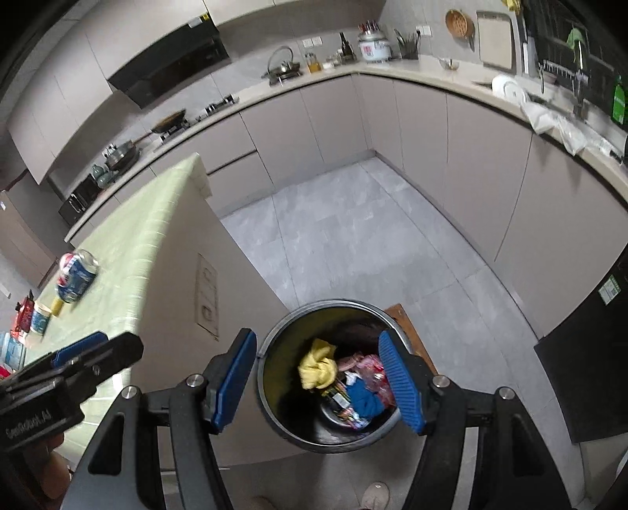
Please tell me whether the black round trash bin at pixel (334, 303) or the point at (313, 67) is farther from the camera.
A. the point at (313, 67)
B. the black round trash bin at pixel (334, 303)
A. the point at (313, 67)
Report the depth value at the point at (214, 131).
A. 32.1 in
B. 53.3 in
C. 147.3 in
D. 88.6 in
B. 53.3 in
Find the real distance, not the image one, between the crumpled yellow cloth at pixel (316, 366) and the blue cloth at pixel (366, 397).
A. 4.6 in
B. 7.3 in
A. 4.6 in
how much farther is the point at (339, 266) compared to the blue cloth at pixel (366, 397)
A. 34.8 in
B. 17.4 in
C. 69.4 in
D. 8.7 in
A. 34.8 in
